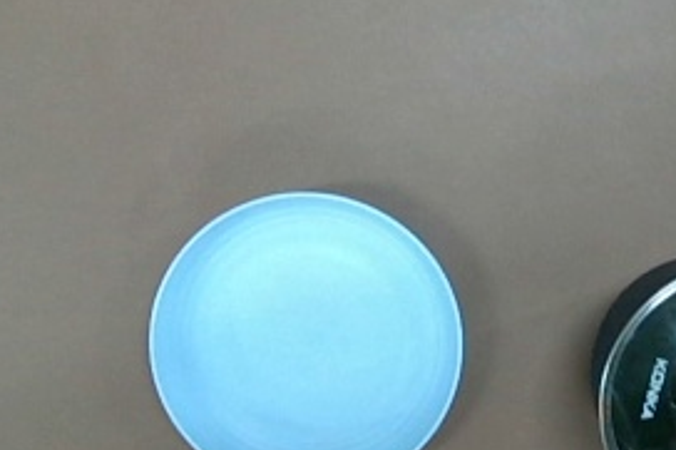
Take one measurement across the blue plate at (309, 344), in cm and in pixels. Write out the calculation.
Actual size ≈ 20.2 cm
Edges: (150, 344), (463, 344)
Size in the image = 463 - 150 = 313 px
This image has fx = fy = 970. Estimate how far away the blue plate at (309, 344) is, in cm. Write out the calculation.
Distance from the camera = focal length × actual size / size in the image = 970 × 20.2 / 313 = 62.6 cm
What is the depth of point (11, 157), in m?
0.628
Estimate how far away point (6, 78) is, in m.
0.621
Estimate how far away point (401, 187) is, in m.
0.630
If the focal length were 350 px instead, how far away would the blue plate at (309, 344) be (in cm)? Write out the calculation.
Distance from the camera = focal length × actual size / size in the image = 350 × 20.2 / 313 = 22.6 cm
